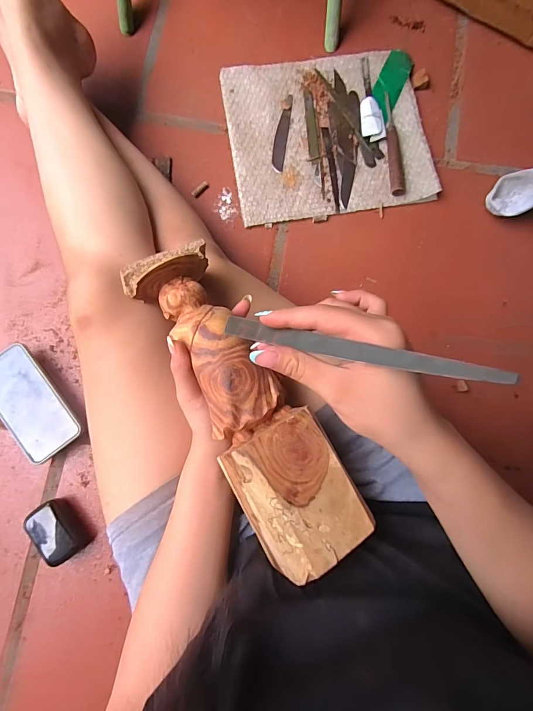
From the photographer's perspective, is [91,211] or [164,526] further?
[91,211]

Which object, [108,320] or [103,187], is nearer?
[108,320]

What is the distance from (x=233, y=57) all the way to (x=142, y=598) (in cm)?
78.4

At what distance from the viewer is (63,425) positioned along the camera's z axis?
0.484m

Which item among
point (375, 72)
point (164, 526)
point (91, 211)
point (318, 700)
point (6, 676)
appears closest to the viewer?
point (318, 700)

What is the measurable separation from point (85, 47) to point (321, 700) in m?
0.752

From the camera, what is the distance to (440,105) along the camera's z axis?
24.04 inches

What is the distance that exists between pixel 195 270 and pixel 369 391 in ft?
0.695

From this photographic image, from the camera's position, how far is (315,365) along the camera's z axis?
0.234m

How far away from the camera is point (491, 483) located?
240 millimetres

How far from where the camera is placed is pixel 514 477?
0.515m

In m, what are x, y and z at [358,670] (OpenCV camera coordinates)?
(0.055, 0.188, 0.216)

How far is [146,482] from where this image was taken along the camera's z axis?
1.146 ft

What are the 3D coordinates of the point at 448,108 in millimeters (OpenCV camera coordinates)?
(305, -416, 607)

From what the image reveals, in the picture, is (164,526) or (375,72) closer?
(164,526)

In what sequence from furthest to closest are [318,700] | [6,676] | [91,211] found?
[6,676] > [91,211] > [318,700]

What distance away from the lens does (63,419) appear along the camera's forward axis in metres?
0.484

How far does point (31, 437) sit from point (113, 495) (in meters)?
0.213

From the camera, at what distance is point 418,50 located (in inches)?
24.74

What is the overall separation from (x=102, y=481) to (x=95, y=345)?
5.48 inches

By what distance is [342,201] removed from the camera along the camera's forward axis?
0.572 meters

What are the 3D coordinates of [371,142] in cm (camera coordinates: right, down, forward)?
(17.1, -34.8, 58.9)

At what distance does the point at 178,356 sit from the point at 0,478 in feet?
1.245
